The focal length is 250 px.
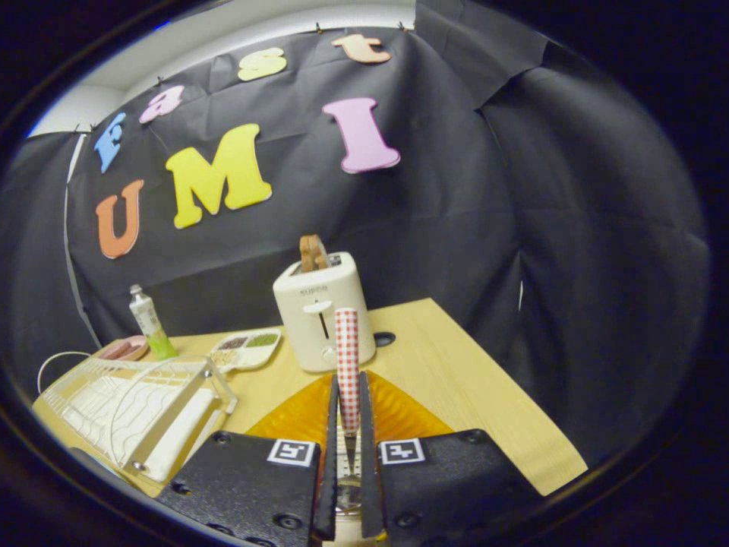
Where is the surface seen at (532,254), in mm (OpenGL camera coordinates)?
(502, 70, -599)

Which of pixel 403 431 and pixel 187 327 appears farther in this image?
pixel 187 327

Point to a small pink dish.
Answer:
(124, 350)

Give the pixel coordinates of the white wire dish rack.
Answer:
(124, 402)

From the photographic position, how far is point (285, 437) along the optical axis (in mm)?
70

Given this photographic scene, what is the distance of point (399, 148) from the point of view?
584 millimetres

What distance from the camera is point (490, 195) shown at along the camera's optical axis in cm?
62.5

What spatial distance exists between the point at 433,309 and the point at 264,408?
0.41 metres

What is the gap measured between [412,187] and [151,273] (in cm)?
86.5

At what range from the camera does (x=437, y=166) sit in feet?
1.97

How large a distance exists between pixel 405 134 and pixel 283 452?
750 mm

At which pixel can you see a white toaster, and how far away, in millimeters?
(323, 311), 296 millimeters

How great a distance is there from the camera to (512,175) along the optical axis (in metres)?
0.58

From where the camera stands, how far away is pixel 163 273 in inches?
22.78

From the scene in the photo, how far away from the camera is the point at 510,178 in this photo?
59.5cm

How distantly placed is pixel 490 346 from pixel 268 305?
2.386ft

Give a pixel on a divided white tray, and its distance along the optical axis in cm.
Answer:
(246, 349), 42.1 cm

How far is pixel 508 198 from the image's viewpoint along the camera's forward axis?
2.068 ft

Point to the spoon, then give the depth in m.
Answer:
(346,365), 0.124 m

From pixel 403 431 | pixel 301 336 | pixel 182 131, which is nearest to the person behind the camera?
pixel 403 431

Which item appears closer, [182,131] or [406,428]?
[406,428]

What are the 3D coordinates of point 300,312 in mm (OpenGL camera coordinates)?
(-81, -56, -298)

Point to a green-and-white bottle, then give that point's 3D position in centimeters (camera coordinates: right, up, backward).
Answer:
(150, 322), at (-46.5, -11.9, -36.7)
